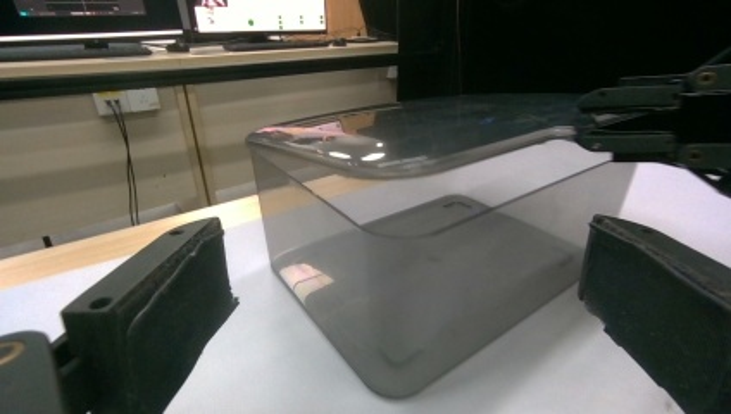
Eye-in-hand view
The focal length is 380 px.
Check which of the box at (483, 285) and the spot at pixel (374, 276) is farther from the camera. box at (483, 285)
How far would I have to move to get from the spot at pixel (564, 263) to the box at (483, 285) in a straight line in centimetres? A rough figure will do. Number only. 9
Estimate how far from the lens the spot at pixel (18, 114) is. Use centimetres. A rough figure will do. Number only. 102
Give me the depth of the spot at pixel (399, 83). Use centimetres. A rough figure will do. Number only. 138
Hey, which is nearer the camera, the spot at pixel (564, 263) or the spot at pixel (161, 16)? spot at pixel (564, 263)
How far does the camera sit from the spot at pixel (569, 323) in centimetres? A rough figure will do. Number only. 24
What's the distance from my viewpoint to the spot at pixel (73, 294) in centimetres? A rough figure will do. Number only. 27
